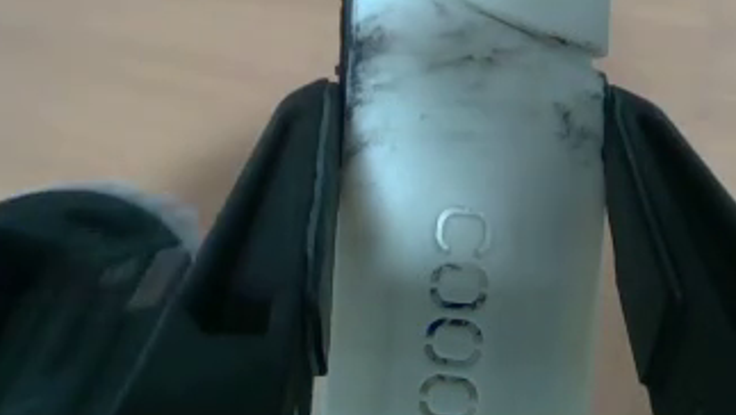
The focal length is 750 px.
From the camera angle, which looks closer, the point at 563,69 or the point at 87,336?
the point at 563,69

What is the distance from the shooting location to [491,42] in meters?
0.121

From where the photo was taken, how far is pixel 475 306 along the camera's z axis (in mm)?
122

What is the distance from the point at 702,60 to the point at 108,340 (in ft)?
1.532

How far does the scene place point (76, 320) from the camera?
0.927 feet

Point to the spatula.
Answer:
[477,279]

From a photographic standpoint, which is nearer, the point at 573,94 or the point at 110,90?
the point at 573,94

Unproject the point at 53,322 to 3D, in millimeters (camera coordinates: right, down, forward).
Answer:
(-114, 41, 284)

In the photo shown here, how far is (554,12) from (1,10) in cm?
74.7

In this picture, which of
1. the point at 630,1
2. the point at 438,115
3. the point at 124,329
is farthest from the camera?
the point at 630,1

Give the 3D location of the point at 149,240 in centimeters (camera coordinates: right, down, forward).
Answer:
(-8.2, 1.2, 29.1)

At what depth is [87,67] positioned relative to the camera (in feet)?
2.194

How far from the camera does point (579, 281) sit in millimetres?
123

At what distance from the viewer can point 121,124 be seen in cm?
62.2

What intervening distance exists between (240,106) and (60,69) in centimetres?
18.6

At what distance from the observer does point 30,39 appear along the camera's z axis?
0.704 meters

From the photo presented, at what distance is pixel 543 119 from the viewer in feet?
0.395
